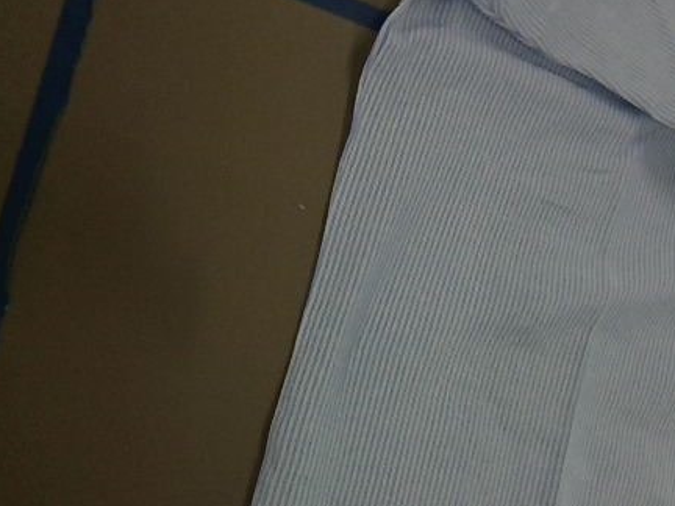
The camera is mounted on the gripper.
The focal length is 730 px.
How far from the camera would you say the surface at (55, 10) is, in cm? No need to be exact.
~26 cm.
Find the distance between the surface at (663, 447) and the camera. Give it in cm. No need to be exact.
~32 cm.
Determine whether the surface at (538, 8) is positioned at a distance of less than 10 cm from the camera.
No.
As seen in the photo, which lies farther from the camera: the surface at (63, 409) or the surface at (502, 233)?
The surface at (502, 233).
The surface at (574, 139) — depth, in cm? No need to be exact.
~32 cm.
depth of the surface at (283, 428)
Give it in cm. No need to be exact.
~26 cm.
What's the 3D distance the surface at (502, 233) to the surface at (574, 139), in cm? No need to be exact.
~6 cm.
I'm wondering how far the surface at (55, 10) is from the surface at (538, 8). Give it in cm. No need to be exact.
~19 cm.
